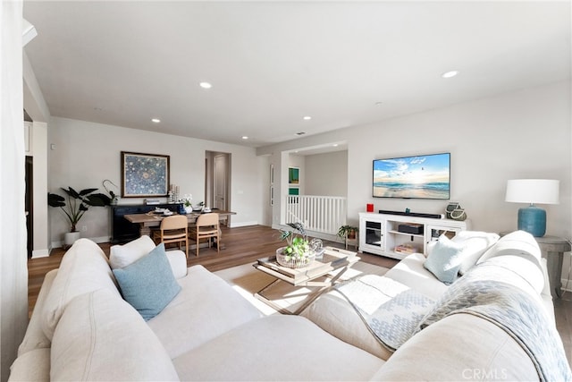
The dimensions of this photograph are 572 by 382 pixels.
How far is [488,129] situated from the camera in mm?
3236

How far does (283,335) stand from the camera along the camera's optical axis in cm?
124

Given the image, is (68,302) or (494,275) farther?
(494,275)

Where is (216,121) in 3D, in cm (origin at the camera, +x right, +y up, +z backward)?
(-136, 137, -448)

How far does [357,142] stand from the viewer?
4.76 m

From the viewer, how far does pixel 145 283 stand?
1.47m

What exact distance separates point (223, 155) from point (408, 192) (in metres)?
5.42

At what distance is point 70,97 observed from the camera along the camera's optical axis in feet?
11.0

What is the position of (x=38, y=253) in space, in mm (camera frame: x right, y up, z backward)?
(-4140, -1048, -3830)

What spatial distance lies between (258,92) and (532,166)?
368 centimetres

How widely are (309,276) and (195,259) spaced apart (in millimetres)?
2421

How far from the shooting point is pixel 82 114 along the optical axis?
4242 mm

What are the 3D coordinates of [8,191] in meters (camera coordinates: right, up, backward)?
(-1.13, 0.00, -0.93)

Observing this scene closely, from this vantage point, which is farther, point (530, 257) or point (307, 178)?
point (307, 178)

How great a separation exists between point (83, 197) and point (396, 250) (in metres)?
6.15

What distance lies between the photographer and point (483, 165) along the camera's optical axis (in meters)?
3.29

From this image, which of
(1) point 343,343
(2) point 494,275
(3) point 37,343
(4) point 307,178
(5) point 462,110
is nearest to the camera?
(3) point 37,343

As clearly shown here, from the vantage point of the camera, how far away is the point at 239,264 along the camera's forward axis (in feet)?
11.9

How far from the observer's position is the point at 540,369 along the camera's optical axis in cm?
53

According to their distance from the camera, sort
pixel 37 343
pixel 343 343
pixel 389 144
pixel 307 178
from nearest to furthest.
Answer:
pixel 37 343 < pixel 343 343 < pixel 389 144 < pixel 307 178

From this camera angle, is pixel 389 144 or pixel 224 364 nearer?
pixel 224 364

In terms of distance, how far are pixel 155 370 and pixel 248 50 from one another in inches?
93.4

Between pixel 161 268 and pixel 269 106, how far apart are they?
2.87 m
